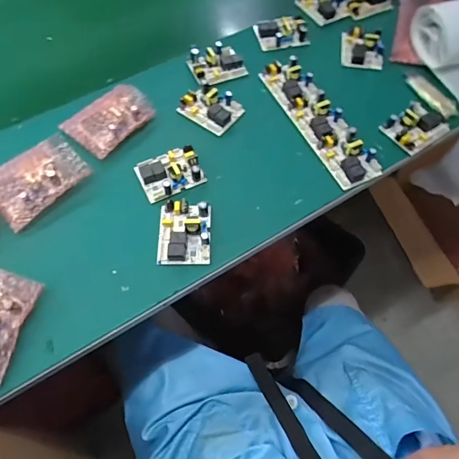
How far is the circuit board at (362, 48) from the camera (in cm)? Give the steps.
Opposite edges: (358, 25), (358, 68)
Real size ≈ 7.0 cm
Size in pixels = 68 - 25 = 43 px
Focal length ≈ 390 px
Depth = focal length · real size / size in pixels = 390 · 7.0 / 43 = 63.5 cm
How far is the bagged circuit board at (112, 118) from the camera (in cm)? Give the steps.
Opposite edges: (79, 144), (142, 92)
Real size ≈ 11.5 cm
Size in pixels = √((142 - 79)² + (144 - 92)²) = 82 px
Depth = focal length · real size / size in pixels = 390 · 11.5 / 82 = 54.7 cm
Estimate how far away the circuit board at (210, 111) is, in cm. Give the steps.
Opposite edges: (187, 92), (237, 121)
Real size ≈ 8.4 cm
Size in pixels = √((237 - 187)² + (121 - 92)²) = 58 px
Depth = focal length · real size / size in pixels = 390 · 8.4 / 58 = 56.5 cm
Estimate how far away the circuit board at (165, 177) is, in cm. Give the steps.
Opposite edges: (140, 183), (198, 160)
Real size ≈ 8.3 cm
Size in pixels = √((198 - 140)² + (183 - 160)²) = 62 px
Depth = focal length · real size / size in pixels = 390 · 8.3 / 62 = 52.2 cm
